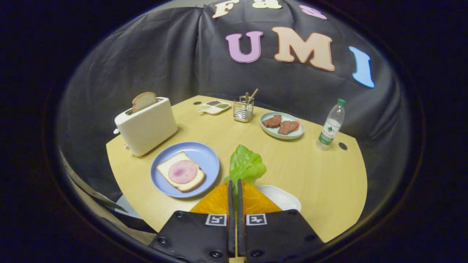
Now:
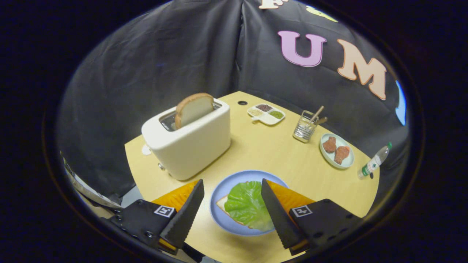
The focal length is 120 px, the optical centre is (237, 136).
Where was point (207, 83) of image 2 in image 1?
[170, 92]
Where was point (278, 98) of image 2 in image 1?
[232, 95]
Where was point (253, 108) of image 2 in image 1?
[203, 105]
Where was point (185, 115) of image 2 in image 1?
[138, 105]
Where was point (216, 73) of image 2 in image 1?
[177, 82]
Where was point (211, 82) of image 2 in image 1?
[174, 90]
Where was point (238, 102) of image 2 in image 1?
[194, 103]
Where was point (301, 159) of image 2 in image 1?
[238, 135]
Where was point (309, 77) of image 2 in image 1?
[254, 70]
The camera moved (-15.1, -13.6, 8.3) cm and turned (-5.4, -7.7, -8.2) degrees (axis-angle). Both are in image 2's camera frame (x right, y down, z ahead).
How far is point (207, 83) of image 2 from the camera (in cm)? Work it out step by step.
Same point in image 1: (170, 92)
Lens distortion: too large to triangulate
Depth ≈ 72.7 cm
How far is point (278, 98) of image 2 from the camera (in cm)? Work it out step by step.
Same point in image 1: (232, 95)
Lens distortion: too large to triangulate
Depth ≈ 75.8 cm
